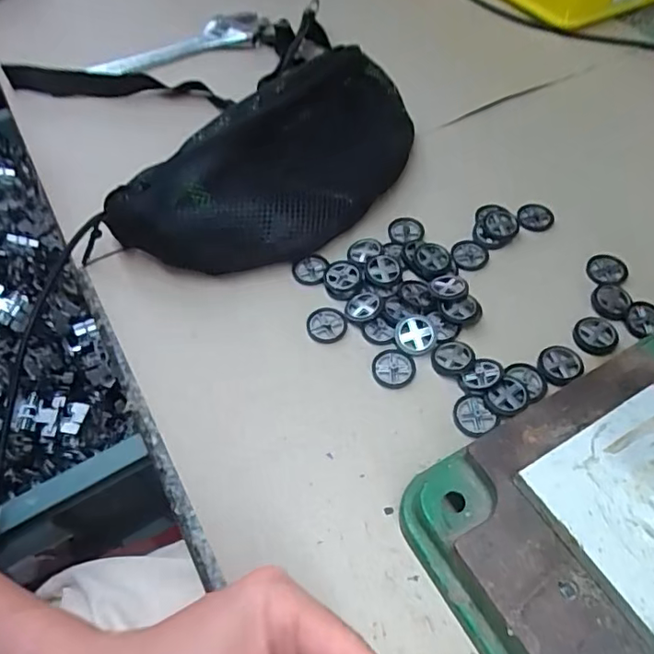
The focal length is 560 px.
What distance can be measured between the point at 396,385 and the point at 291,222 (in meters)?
0.143

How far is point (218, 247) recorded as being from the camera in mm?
406

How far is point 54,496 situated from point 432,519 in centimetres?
27.1

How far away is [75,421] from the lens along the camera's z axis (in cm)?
42.2

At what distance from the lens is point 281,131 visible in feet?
1.344

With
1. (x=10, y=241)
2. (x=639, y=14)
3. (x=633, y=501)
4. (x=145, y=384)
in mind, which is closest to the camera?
(x=633, y=501)

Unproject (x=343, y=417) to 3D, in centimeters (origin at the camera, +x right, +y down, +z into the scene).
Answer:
(1.0, 5.6, 34.4)

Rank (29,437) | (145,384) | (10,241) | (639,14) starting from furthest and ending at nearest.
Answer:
1. (639,14)
2. (10,241)
3. (29,437)
4. (145,384)

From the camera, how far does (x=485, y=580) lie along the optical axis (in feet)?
0.817

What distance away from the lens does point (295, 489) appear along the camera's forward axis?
318 millimetres

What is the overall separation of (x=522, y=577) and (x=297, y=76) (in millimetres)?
376

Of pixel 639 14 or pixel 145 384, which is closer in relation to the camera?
pixel 145 384

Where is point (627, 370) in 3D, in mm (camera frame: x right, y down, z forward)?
(167, 24, 310)

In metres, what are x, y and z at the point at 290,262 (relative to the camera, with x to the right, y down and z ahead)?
(-0.027, -0.048, 0.417)

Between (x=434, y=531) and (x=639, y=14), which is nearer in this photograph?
(x=434, y=531)

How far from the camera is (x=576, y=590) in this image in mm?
245

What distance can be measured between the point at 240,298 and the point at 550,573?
256 millimetres

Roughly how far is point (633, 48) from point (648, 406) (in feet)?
1.556

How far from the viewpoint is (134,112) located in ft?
1.873

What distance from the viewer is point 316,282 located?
0.405 metres

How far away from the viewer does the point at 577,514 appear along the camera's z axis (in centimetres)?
25.3

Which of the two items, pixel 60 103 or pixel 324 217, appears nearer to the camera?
pixel 324 217

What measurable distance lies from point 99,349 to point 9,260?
15.2 centimetres
